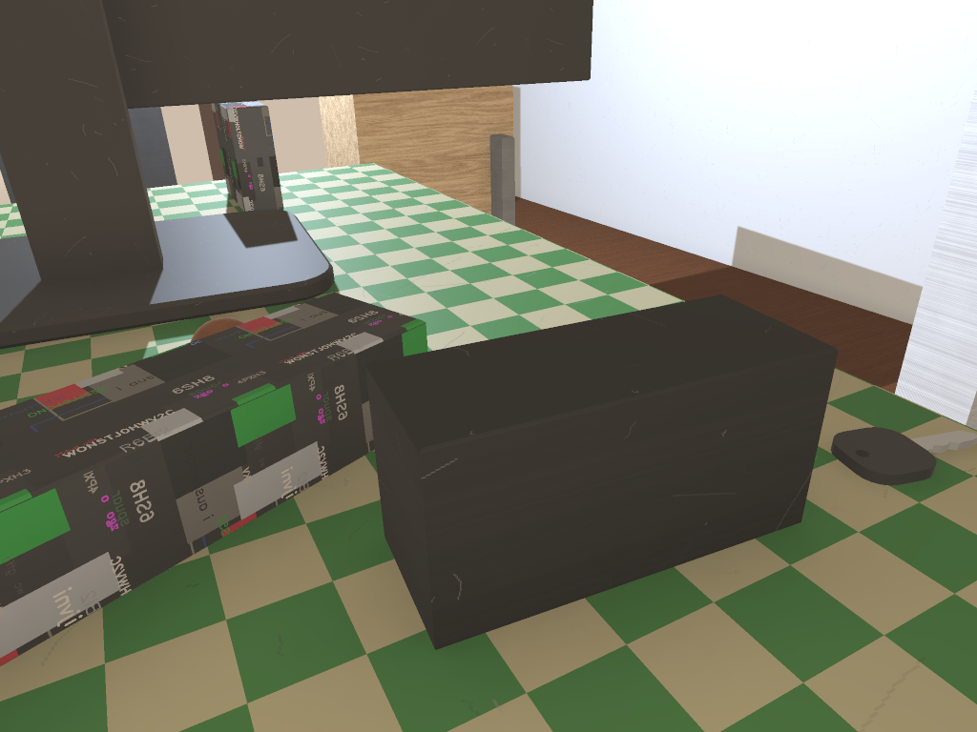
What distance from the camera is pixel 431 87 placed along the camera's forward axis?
40.7 cm

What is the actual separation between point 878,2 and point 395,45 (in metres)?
2.41

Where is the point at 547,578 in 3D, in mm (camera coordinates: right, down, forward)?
(13, 47, 156)

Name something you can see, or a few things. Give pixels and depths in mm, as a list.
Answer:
- key [894, 453]: 209 mm
- box [248, 154]: 493 mm

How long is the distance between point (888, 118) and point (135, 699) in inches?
104.60

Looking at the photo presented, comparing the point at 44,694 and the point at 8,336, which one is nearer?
the point at 44,694

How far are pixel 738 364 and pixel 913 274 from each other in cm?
255.8

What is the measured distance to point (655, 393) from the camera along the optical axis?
147 millimetres

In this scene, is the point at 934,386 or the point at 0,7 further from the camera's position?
the point at 934,386

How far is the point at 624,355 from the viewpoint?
0.533 ft

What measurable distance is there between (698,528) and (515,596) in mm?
49

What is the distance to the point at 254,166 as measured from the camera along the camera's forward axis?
49.7 centimetres

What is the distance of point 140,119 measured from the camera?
2.02 m

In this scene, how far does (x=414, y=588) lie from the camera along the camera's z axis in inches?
6.29

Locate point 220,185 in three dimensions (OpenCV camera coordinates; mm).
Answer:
(-232, -157, 607)

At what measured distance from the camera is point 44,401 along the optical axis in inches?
7.17

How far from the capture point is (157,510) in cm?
16.9
